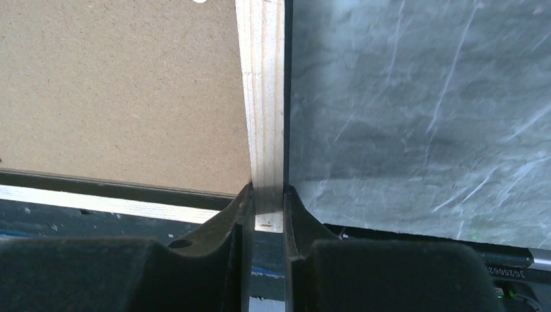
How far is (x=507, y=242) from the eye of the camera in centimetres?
17.0

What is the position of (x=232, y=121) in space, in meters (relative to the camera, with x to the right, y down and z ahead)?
(-0.022, -0.015, 0.131)

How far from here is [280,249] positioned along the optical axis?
0.207 metres

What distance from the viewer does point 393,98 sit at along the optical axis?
0.119 metres

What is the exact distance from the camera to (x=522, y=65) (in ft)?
0.337

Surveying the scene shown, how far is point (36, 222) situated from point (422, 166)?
0.978 ft

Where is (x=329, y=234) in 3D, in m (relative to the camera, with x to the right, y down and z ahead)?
(0.014, 0.023, 0.081)

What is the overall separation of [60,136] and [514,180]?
23.8 cm

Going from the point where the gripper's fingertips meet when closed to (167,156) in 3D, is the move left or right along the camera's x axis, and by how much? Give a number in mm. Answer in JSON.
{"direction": "left", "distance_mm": 54}

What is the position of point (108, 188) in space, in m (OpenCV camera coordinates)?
(-0.107, 0.021, 0.174)

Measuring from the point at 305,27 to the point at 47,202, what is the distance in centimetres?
20.0

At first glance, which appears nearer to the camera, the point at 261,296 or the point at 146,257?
the point at 146,257

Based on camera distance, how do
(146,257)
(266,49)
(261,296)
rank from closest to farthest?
(146,257), (266,49), (261,296)

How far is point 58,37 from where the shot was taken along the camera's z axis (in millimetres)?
115

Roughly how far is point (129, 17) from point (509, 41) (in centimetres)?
13.9

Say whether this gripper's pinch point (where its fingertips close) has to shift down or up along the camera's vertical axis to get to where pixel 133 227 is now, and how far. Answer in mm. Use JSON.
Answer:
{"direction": "down", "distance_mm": 38}

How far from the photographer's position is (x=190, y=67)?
0.382ft

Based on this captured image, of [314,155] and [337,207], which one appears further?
[337,207]

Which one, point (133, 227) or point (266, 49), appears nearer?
point (266, 49)

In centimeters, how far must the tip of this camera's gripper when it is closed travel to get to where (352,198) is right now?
5.0

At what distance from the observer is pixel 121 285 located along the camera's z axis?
1.18 inches

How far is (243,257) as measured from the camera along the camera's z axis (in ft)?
0.291

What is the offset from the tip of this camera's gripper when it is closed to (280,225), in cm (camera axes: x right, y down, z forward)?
(0.6, 2.1, 1.0)

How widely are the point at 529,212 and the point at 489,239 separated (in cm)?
2.9

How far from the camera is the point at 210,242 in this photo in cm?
7.3

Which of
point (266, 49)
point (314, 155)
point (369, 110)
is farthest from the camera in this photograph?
point (314, 155)

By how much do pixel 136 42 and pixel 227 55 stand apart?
0.119ft
